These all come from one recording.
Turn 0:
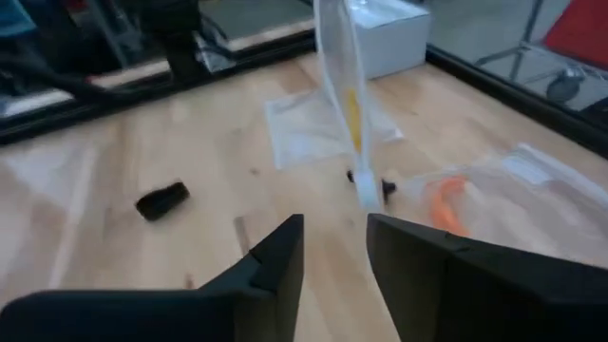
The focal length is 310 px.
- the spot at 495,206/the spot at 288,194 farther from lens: spot at 288,194
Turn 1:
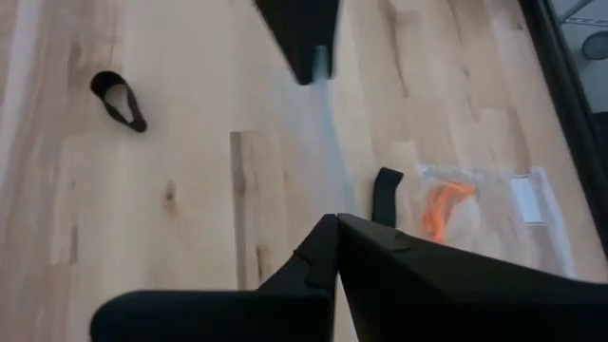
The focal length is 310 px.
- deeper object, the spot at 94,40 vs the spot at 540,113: spot at 540,113
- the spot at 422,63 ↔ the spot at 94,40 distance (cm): 32.1
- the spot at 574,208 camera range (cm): 31.4
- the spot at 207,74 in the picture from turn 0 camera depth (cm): 55.0
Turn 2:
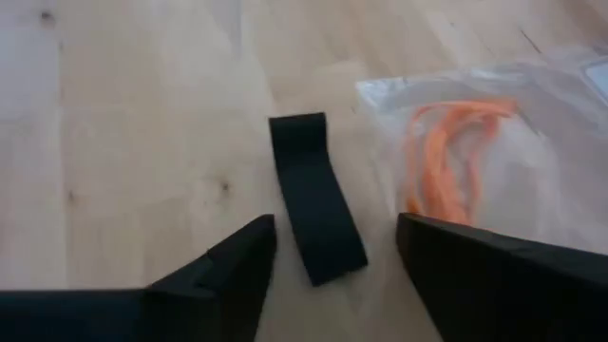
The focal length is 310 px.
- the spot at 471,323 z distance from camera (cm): 7.1
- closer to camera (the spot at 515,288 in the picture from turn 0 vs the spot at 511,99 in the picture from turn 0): spot at 515,288 in the picture from turn 0
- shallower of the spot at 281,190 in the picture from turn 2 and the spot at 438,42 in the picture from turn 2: spot at 281,190 in the picture from turn 2
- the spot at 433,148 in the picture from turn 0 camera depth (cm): 34.6
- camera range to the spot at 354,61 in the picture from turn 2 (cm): 14.0
